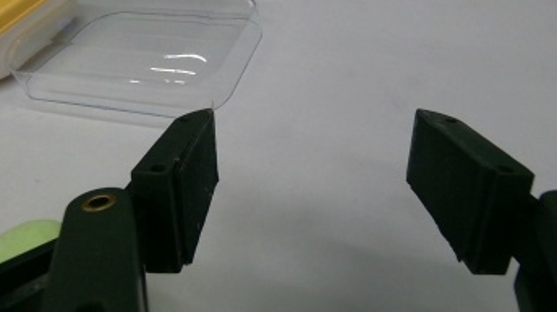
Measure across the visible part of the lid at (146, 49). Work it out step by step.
Real size: about 13.9 cm
Opposite edges: (12, 46), (251, 53)
Apparent size = sqrt((251 - 12)^2 + (53 - 46)^2) = 239 px
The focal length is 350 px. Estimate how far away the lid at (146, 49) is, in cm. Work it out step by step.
Depth = focal length * real size / apparent size = 350 * 13.9 / 239 = 20.4 cm
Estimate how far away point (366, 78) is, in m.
0.188
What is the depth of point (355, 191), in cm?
14.1
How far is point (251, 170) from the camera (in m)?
0.152
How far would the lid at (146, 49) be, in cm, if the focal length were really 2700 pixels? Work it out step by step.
Depth = focal length * real size / apparent size = 2700 * 13.9 / 239 = 157.0 cm
